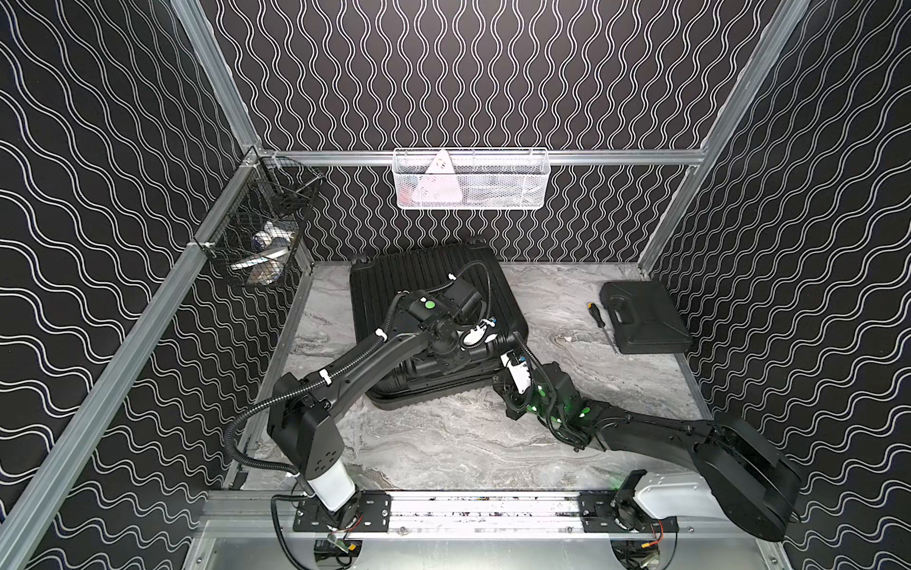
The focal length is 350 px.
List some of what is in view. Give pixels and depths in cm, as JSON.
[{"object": "black handled screwdriver", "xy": [595, 311], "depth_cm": 107.7}, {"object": "silver items in black basket", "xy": [270, 245], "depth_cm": 87.3}, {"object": "pink triangular card", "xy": [440, 184], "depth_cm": 88.5}, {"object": "black plastic tool case", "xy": [644, 316], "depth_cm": 102.0}, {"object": "aluminium frame crossbar", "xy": [267, 156], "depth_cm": 92.8}, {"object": "black wire corner basket", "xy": [253, 238], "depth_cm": 85.6}]
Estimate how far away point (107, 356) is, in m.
0.544
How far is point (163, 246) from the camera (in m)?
0.662
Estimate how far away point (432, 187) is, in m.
0.889
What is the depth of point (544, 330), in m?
1.056
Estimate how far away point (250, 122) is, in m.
0.887
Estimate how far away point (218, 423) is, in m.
0.816
